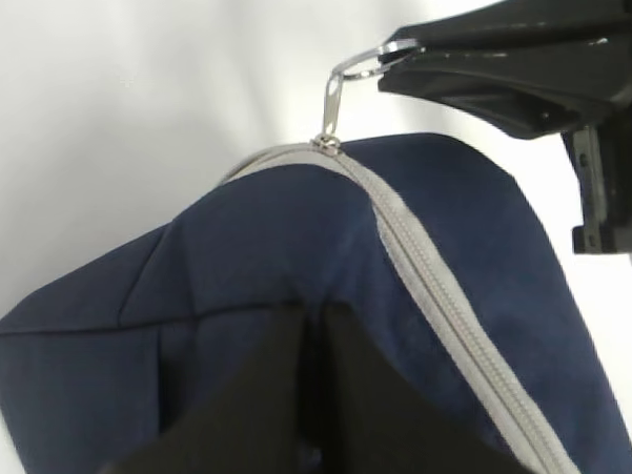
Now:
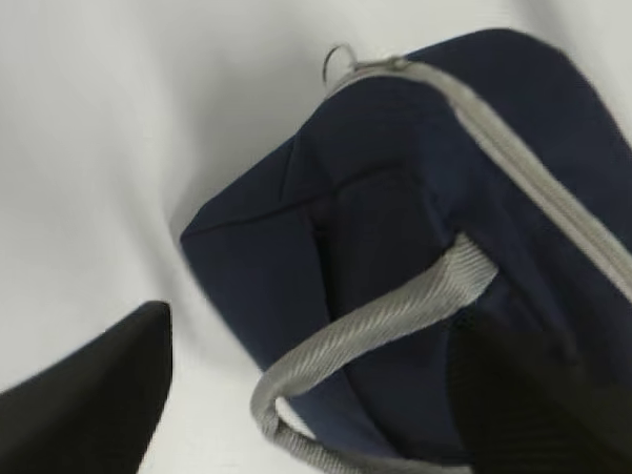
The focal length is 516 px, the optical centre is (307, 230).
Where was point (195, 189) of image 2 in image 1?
[22, 264]
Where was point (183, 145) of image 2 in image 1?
[14, 204]
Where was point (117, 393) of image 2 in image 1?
on the gripper
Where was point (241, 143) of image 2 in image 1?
[98, 209]
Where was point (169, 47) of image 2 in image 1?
[17, 78]
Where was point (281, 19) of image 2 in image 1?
[172, 68]
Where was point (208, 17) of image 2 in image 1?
[78, 50]
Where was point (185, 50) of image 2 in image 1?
[38, 85]
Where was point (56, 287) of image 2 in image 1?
out of view
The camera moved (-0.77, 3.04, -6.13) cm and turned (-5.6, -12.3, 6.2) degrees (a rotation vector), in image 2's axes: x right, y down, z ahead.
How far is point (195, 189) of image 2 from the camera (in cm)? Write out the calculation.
Same point in image 1: (22, 264)
Lens distortion: small
With the camera's turn undone = (22, 264) rotated by (5.6, 12.3, -6.2) degrees = (156, 235)
Disparity in y = 235 − 189 = 46 px
Pixels from centre = 235 − 230 = 5 px
Depth = (focal length × move down − pixels from centre × move ahead) / disparity = (516 × 3.04 − 5 × (-6.13)) / 46 = (1568.64 − (-30.65)) / 46 = 1599.29 / 46 = 34.8 cm
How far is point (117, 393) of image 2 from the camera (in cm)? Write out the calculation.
Same point in image 1: it moves with the camera, so can't triangulate
Estimated depth ≈ 8.9 cm
